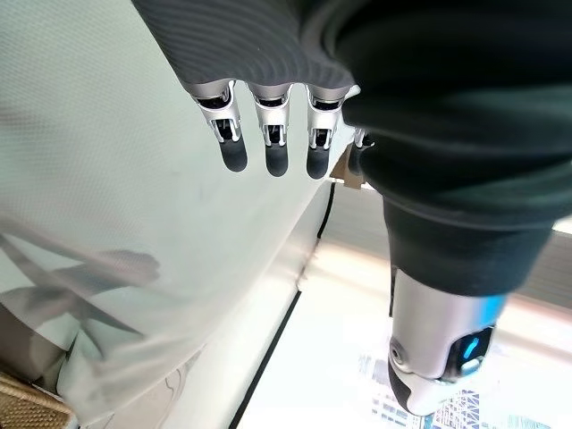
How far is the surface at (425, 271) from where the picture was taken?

approx. 6.3 cm

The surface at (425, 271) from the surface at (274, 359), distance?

approx. 231.3 cm

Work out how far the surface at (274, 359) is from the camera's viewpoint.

approx. 214.3 cm

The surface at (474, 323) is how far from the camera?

approx. 6.4 cm

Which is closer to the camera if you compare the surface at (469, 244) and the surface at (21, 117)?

the surface at (469, 244)

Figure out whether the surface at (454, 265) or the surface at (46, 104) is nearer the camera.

the surface at (454, 265)

